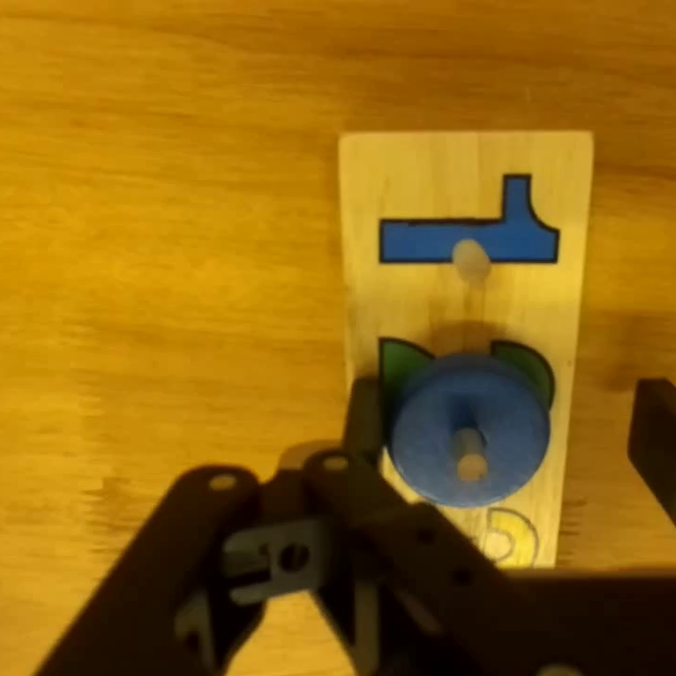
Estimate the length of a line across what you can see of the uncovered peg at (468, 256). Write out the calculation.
True span ≈ 1.2 cm
Edge pixels: (460, 240), (482, 284)
Span in pixels = √((482 - 460)² + (284 - 240)²) = 49 px
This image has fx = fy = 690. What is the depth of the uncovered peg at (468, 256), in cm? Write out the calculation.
Distance from the camera = focal length × true span / span in pixels = 690 × 1.2 / 49 = 16.9 cm
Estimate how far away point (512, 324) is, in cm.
16.8
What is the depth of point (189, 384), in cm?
17.7
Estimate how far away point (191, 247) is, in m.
0.16
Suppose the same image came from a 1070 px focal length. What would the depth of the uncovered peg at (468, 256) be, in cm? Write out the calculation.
Distance from the camera = focal length × true span / span in pixels = 1070 × 1.2 / 49 = 26.2 cm
